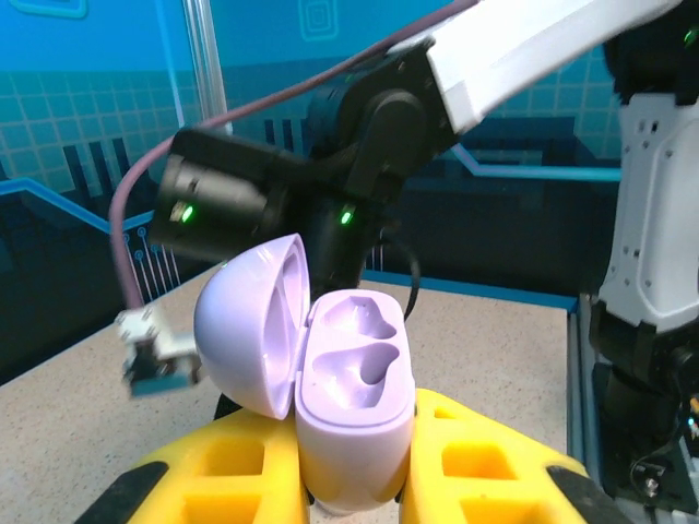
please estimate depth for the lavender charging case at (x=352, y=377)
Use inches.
3.0 in

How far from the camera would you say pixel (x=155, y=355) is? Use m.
0.236 m

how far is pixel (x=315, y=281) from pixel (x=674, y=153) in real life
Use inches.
11.2 in

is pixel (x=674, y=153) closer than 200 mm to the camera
No

